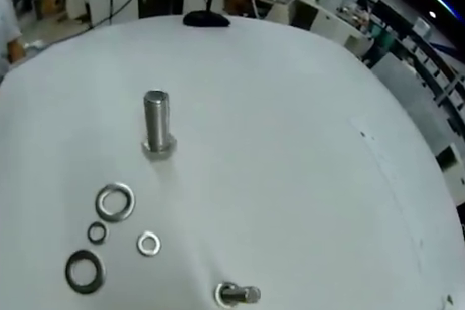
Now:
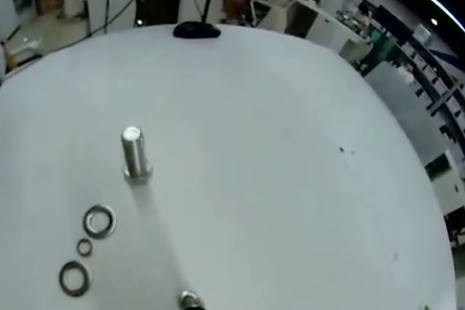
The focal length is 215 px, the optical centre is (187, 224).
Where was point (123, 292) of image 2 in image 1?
[144, 285]
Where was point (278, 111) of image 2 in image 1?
[298, 94]
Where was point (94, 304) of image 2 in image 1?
[106, 302]
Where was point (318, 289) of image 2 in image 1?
[356, 276]
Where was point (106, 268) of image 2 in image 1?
[122, 257]
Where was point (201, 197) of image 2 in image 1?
[231, 175]
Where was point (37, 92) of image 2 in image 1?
[43, 78]
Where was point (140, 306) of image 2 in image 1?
[165, 302]
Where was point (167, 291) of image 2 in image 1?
[195, 284]
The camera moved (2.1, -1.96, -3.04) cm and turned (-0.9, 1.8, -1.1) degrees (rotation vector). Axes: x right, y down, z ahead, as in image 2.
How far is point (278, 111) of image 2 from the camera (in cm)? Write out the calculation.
Match in image 1: (298, 94)
Lens distortion: too large to triangulate
Estimated depth ≈ 28.3 cm
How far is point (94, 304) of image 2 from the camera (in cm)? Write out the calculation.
Match in image 1: (106, 302)
Lens distortion: too large to triangulate
Estimated depth ≈ 17.9 cm
